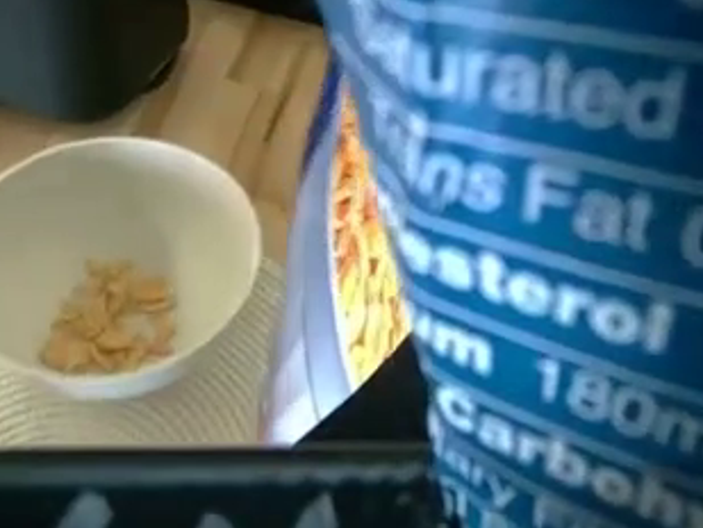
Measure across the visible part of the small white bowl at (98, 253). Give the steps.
Actual span ~ 13.9 cm
Edges: (12, 167), (198, 353)
Apparent span = sqrt((198 - 12)**2 + (353 - 167)**2) = 263 px
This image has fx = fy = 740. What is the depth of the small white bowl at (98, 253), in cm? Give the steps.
Distance = focal length * actual span / apparent span = 740 * 13.9 / 263 = 39.1 cm
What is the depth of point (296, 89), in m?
0.580
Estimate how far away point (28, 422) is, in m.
0.372
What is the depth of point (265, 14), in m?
0.632
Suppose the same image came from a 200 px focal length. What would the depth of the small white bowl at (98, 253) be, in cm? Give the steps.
Distance = focal length * actual span / apparent span = 200 * 13.9 / 263 = 10.6 cm
